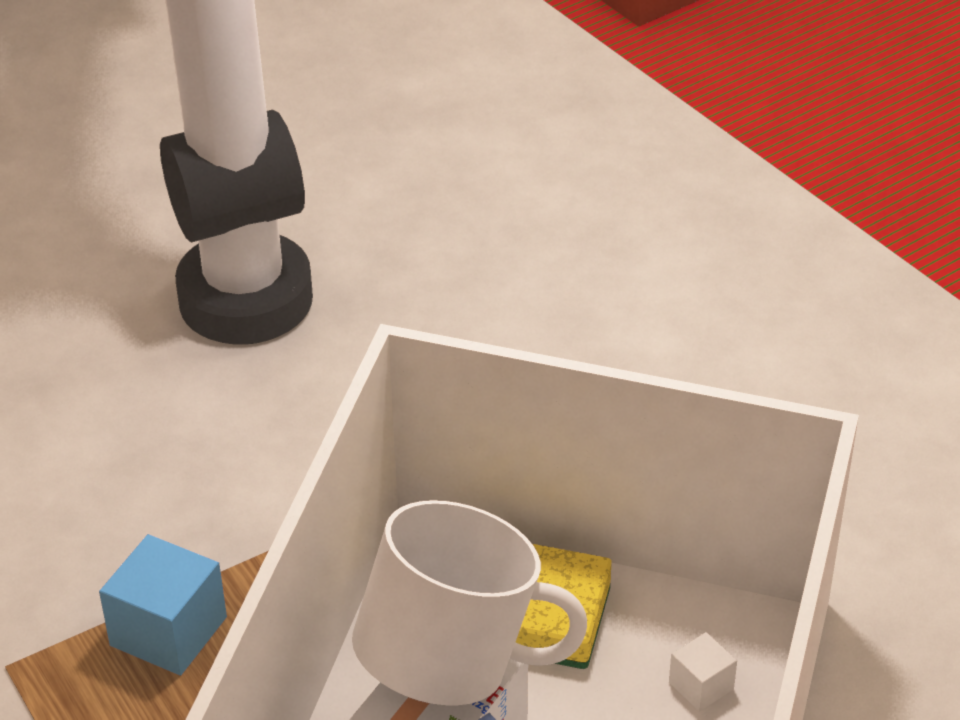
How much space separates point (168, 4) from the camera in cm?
138.1

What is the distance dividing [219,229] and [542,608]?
0.38m

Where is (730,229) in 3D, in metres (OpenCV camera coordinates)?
(0.198, -0.103, 1.633)

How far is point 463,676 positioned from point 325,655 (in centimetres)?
15.7

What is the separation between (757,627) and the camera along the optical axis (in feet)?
4.36

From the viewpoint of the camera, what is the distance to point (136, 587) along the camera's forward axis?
50.77 inches

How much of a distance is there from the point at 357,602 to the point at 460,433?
5.06 inches

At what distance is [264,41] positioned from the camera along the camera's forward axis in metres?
1.83

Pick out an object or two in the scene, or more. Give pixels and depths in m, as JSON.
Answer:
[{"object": "block", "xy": [163, 604], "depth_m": 1.279}]

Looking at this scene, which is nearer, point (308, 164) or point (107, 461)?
point (107, 461)

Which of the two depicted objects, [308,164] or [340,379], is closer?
[340,379]

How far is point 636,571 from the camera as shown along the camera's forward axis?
1364 millimetres

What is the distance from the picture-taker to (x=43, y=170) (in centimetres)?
169.7

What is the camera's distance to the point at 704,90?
116.85 inches

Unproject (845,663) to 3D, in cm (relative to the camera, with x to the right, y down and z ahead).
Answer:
(23.2, 19.3, 131.2)

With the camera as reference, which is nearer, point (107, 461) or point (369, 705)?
point (369, 705)

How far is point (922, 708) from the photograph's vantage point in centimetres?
128.5

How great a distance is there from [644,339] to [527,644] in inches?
12.64
